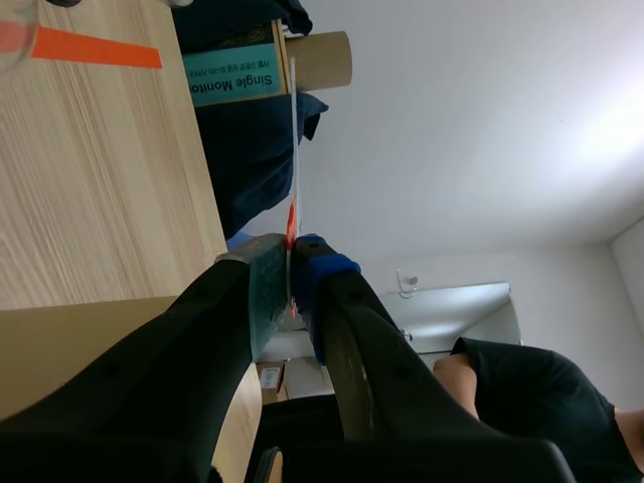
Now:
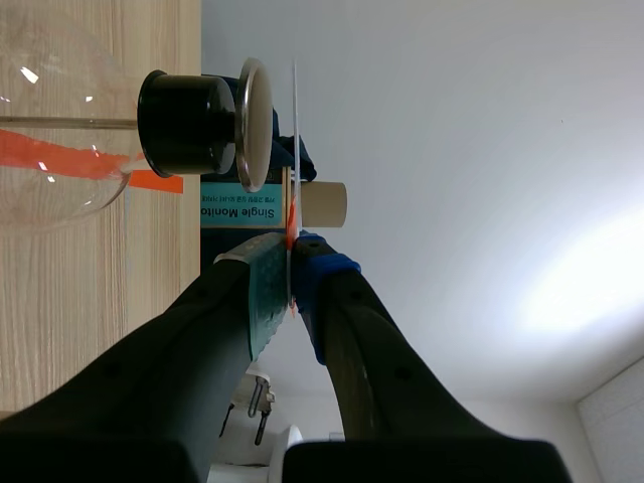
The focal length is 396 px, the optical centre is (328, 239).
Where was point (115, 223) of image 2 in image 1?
[85, 107]
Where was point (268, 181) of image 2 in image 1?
[258, 41]
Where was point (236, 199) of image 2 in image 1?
[228, 69]
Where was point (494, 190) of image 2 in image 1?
[524, 19]
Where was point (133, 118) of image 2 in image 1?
out of view
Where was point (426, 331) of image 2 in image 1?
[453, 191]
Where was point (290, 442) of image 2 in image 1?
hidden
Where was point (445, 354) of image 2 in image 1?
[474, 212]
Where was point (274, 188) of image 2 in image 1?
[266, 49]
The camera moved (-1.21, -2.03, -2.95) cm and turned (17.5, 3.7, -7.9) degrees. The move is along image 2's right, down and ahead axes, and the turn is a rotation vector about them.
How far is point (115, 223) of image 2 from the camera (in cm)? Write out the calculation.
Same point in image 1: (85, 107)
Lens distortion: small
Corrected for the turn = (85, 107) rotated by (-17.5, -3.7, 7.9) degrees = (78, 197)
Disparity in x = 78 − 115 = -37 px
Pixels from centre = 78 − 328 = -250 px
Depth = (focal length × move right − pixels from centre × move ahead) / disparity = (396 × (-1.21) − (-250) × (-2.95)) / (-37) = (-479.16 − 737.5) / (-37) = -1216.66 / (-37) = 32.9 cm
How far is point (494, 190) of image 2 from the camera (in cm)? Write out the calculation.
Same point in image 1: (524, 19)
Lens distortion: small
Corrected for the turn = (524, 19) rotated by (-17.5, -3.7, 7.9) degrees = (493, 184)
Disparity in y = 184 − 190 = -6 px, too small to triangulate
Depth ≈ 115.7 cm
